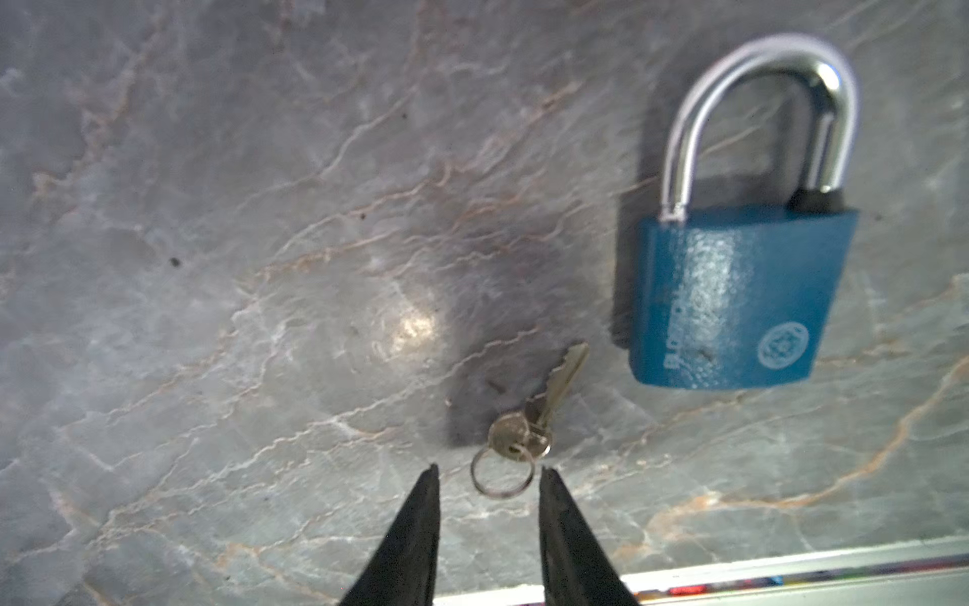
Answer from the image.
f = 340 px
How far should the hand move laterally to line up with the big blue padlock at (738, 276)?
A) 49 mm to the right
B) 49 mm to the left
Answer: A
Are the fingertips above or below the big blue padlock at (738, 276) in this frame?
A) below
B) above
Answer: A
